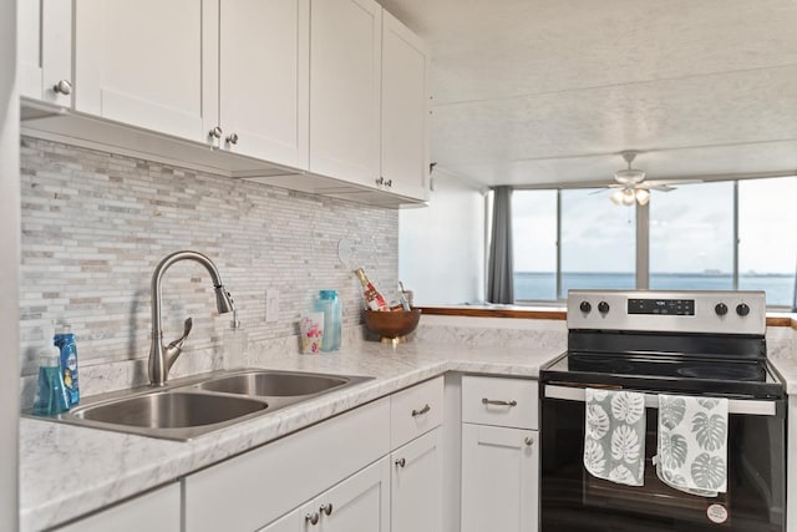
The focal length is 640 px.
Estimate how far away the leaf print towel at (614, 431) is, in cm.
202.3
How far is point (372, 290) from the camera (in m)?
2.82
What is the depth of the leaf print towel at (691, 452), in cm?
192.8
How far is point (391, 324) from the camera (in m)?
2.73
